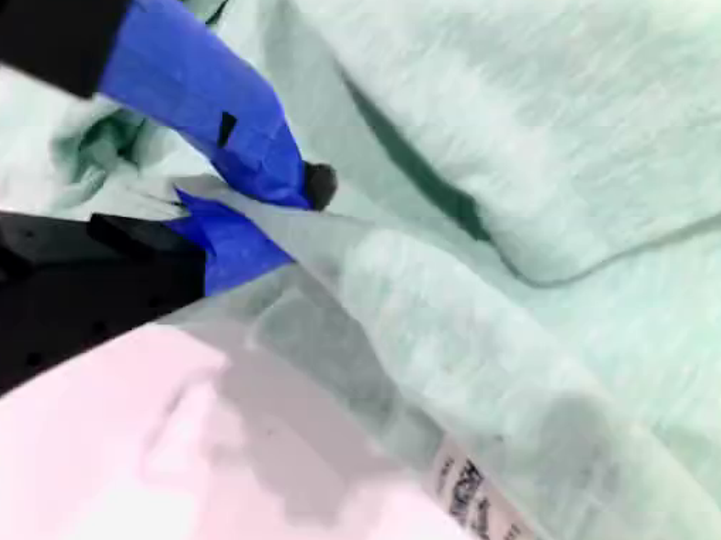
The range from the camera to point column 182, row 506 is 155 millimeters.
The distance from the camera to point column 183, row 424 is 155 millimeters.
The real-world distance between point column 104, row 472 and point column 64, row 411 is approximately 24 millimeters.
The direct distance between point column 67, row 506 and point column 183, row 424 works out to 54 millimeters.
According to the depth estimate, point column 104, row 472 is 170 millimeters from the camera.
